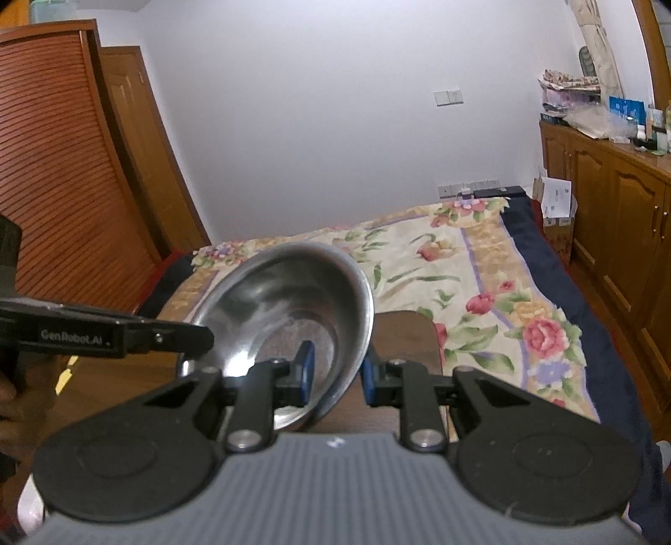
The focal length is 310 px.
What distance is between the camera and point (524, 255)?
80.2cm

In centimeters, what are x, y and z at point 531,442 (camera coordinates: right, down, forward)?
(3.8, 3.3, 4.6)

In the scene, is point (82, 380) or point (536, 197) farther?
point (536, 197)

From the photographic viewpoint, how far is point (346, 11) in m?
1.321

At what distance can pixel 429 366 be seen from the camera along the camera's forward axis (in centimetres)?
28.0

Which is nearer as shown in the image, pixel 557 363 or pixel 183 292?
pixel 557 363

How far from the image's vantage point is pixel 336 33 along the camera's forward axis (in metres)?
1.413

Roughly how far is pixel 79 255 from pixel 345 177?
157.4 cm

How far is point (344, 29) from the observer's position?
4.568 ft

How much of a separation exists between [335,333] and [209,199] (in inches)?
90.88

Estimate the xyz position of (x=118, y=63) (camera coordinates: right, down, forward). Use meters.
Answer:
(-1.523, -1.470, 1.335)

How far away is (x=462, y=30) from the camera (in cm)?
126.5

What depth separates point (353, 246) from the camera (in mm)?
1159

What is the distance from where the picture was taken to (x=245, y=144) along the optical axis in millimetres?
1889

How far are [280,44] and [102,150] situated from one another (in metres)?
1.224

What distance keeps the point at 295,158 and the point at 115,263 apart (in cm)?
129.5

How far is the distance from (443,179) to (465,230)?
0.954 meters

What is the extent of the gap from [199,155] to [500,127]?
2.052m

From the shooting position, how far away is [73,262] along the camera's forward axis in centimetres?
80.8

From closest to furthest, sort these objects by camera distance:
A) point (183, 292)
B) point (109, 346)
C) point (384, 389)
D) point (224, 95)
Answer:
1. point (384, 389)
2. point (109, 346)
3. point (183, 292)
4. point (224, 95)

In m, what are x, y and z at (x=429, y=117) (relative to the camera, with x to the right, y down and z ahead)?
(0.545, -0.943, 1.622)

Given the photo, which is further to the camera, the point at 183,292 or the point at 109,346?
the point at 183,292

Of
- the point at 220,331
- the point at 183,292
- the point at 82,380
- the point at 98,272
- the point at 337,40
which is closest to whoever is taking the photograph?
the point at 220,331
